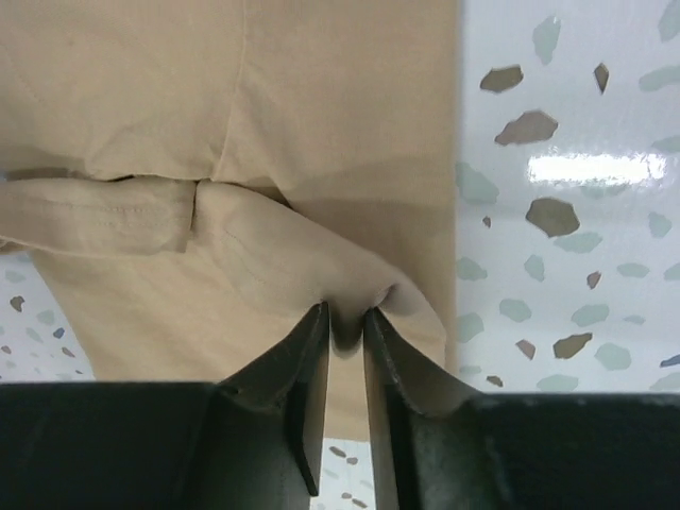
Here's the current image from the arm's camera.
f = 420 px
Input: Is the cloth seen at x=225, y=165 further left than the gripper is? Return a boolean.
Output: True
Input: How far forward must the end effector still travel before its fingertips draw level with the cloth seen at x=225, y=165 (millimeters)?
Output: Roughly 62 millimeters
